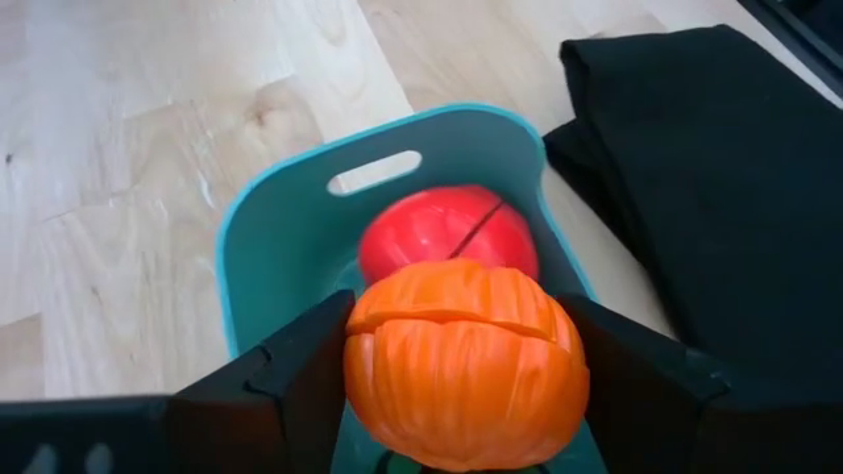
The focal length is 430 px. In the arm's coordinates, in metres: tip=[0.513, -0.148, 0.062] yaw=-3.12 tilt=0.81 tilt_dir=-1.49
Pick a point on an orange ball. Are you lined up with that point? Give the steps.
Orange ball: at (464, 362)
Where the gripper would land, going straight down: (464, 315)
Error right in the picture ~ 0.000 m
Error up in the picture ~ -0.018 m
Picture right, in the arm's axes = (cos(yaw), sin(yaw)) = (cos(-3.12), sin(-3.12)) = (-1.000, -0.022)
Picture up, in the arm's axes = (-sin(yaw), cos(yaw)) = (0.022, -1.000)
Move = error right * picture right + error up * picture up = 0.000 * (-1.000, -0.022) + (-0.018) * (0.022, -1.000) = (0.000, 0.018) m
Goal = tip + move = (0.513, -0.148) + (0.000, 0.018) = (0.513, -0.130) m
Length of the move = sqrt(0.000**2 + 0.018**2) = 0.018 m
Lined up (within 0.02 m)? 0.018 < 0.02, so yes
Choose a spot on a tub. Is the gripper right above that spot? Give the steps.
Tub: at (285, 237)
Where the gripper would land, going straight down: (464, 315)
Error right in the picture ~ -0.058 m
Error up in the picture ~ 0.033 m
Picture right, in the arm's axes = (cos(yaw), sin(yaw)) = (cos(-3.12), sin(-3.12)) = (-1.000, -0.022)
Picture up, in the arm's axes = (-sin(yaw), cos(yaw)) = (0.022, -1.000)
Move = error right * picture right + error up * picture up = -0.058 * (-1.000, -0.022) + 0.033 * (0.022, -1.000) = (0.059, -0.032) m
Goal = tip + move = (0.513, -0.148) + (0.059, -0.032) = (0.572, -0.180) m
Length of the move = sqrt(0.059**2 + (-0.032)**2) = 0.067 m
Lined up (within 0.02 m)? 0.067 >= 0.02, so no
